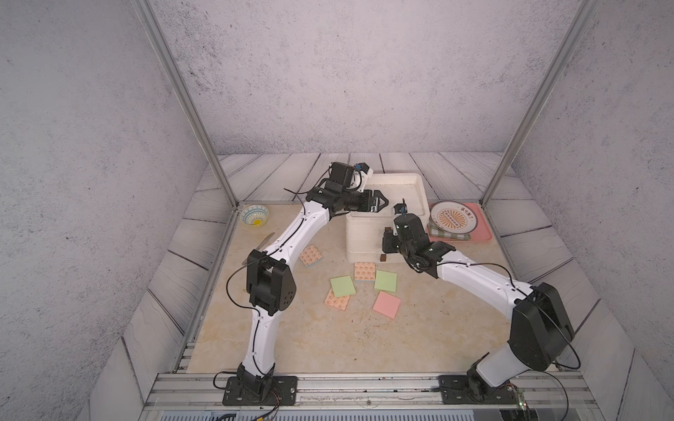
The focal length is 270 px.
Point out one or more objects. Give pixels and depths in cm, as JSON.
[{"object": "white patterned plate", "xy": [457, 217], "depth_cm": 116.1}, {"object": "small patterned bowl", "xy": [255, 215], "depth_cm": 117.4}]
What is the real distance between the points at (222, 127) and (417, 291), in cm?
94.3
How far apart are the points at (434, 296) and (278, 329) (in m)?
0.546
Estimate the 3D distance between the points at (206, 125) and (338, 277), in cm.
75.1
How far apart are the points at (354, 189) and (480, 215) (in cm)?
71.1
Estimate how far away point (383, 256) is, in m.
0.983
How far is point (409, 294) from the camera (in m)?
0.949
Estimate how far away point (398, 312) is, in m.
0.900
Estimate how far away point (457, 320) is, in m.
0.880
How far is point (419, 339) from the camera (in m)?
0.839
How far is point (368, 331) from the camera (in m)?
0.859
